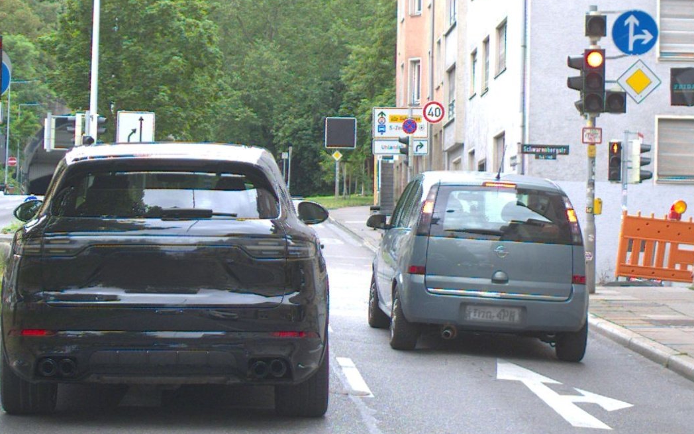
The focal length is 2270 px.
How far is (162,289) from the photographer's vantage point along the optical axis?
12910mm

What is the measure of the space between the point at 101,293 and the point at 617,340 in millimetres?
10388

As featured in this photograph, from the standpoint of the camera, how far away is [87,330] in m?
12.9

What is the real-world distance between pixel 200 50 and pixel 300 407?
61.7 m

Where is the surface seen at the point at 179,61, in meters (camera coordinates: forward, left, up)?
(73.93, 5.49, 5.05)

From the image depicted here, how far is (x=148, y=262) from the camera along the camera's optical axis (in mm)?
12791

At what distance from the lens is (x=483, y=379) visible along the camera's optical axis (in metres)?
17.2

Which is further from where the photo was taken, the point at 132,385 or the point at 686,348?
the point at 686,348

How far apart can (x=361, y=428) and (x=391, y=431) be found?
0.68 ft

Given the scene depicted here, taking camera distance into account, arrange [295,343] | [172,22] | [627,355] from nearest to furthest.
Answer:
[295,343], [627,355], [172,22]

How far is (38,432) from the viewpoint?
12.9 metres

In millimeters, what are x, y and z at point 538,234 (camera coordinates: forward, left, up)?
(19662, -1649, -146)

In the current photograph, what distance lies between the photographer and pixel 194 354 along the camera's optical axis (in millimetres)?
12672

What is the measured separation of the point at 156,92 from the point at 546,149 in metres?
28.5

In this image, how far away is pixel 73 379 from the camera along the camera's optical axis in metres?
13.2

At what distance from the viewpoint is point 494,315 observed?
19.3 m

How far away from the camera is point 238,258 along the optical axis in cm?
1282

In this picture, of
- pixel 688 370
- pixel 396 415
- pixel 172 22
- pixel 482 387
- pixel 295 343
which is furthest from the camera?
pixel 172 22

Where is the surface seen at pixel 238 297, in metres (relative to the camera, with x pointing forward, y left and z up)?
(12.95, 0.62, -0.46)

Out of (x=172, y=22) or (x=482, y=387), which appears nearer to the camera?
(x=482, y=387)

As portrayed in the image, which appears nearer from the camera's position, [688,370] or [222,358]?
[222,358]

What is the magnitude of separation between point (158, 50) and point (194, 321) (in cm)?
6163

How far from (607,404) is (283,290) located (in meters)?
3.99
